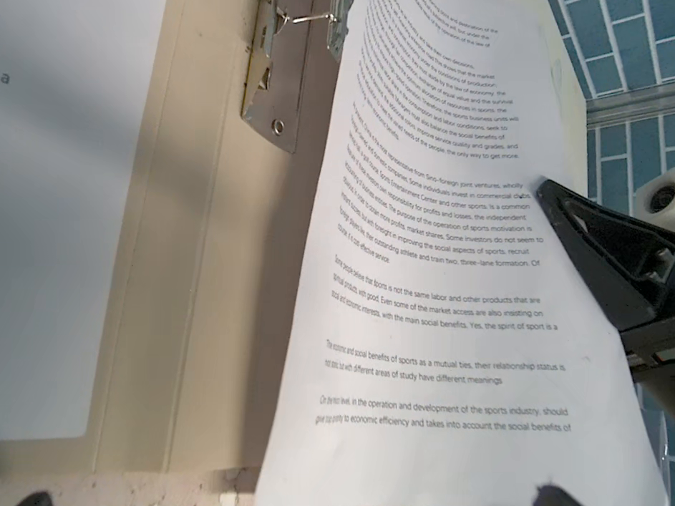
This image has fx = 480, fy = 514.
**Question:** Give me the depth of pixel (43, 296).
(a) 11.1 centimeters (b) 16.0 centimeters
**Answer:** a

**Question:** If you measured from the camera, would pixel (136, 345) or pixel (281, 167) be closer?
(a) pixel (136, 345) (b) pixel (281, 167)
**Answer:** a

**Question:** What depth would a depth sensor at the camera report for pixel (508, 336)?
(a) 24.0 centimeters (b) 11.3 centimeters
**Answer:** a

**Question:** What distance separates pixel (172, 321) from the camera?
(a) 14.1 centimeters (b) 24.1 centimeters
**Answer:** a

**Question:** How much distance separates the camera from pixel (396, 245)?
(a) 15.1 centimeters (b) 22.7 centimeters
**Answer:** b

